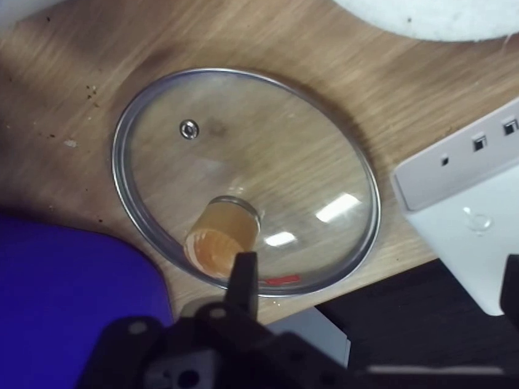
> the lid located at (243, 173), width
11.1 centimetres
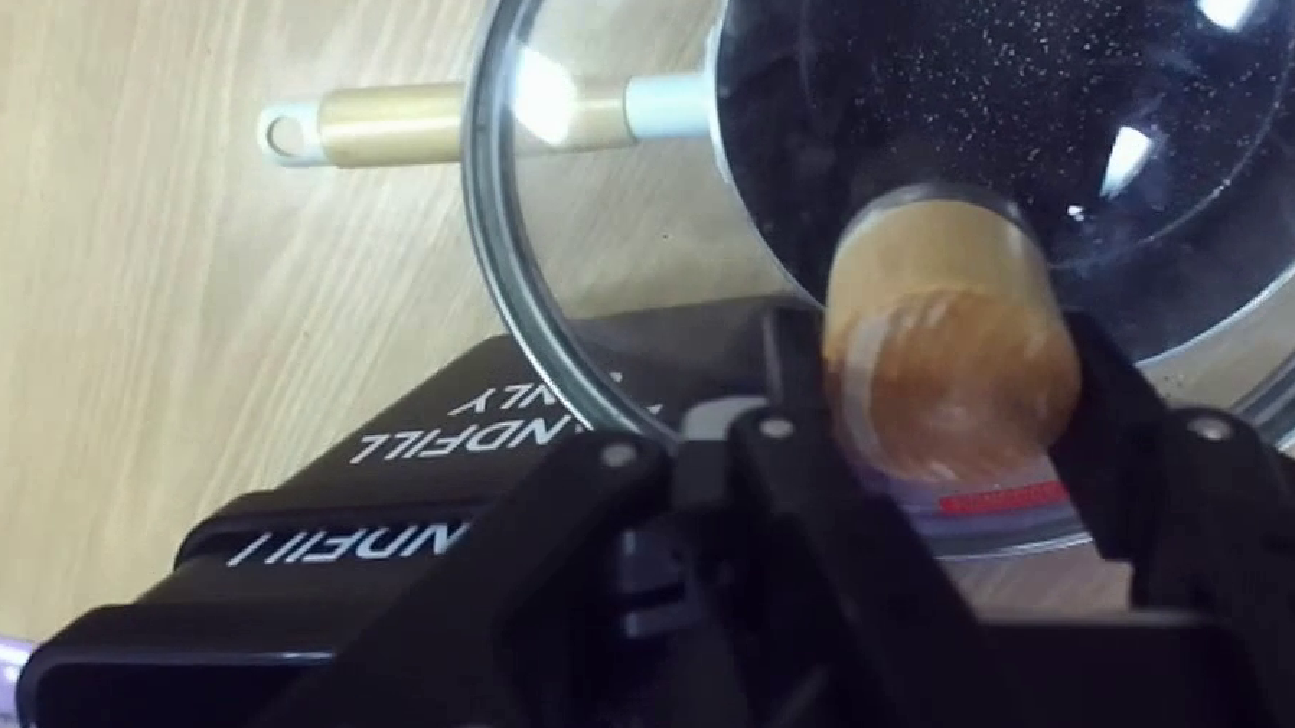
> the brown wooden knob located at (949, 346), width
3.5 centimetres
